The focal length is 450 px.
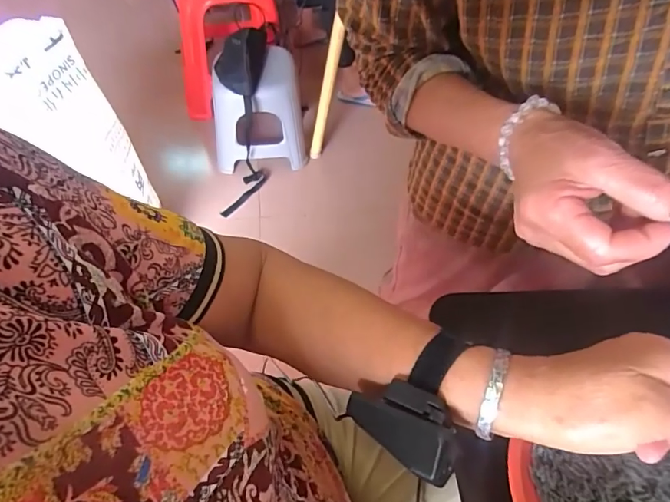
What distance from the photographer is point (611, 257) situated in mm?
269

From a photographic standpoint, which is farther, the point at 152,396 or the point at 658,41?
the point at 658,41

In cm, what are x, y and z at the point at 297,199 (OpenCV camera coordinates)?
(-16.6, -22.3, 194.0)

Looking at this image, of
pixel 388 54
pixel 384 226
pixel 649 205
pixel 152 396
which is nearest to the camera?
pixel 152 396

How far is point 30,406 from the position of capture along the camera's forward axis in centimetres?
16.3

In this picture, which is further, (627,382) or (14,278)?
(627,382)

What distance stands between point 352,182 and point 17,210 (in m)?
1.693

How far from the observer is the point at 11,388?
0.162 metres

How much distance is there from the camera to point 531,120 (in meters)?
0.324

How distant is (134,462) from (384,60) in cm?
37.8

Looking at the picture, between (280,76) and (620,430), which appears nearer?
(620,430)

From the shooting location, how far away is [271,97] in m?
1.358

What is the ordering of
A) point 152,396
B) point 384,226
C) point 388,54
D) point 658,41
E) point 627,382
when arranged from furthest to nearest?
point 384,226, point 388,54, point 658,41, point 627,382, point 152,396

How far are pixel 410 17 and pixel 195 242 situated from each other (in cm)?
26.5

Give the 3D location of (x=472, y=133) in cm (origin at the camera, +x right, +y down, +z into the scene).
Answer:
(10.5, -9.1, 36.1)

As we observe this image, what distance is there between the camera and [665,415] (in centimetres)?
22.7

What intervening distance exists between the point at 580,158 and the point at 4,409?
12.31 inches

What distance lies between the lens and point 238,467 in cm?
23.5

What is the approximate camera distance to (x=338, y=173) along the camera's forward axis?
186.0cm

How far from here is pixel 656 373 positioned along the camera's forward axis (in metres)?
0.236

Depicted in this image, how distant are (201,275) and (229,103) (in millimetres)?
1220

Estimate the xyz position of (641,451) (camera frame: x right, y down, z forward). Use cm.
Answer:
(17.7, 11.7, 27.4)

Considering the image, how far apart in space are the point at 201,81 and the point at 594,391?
171.4 centimetres
